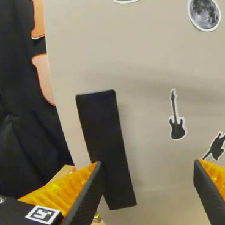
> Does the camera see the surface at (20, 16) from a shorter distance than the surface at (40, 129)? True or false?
True.
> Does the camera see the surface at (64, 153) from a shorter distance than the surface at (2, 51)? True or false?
False.
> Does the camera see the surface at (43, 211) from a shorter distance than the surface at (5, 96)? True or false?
True.
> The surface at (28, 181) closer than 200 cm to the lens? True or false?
True.
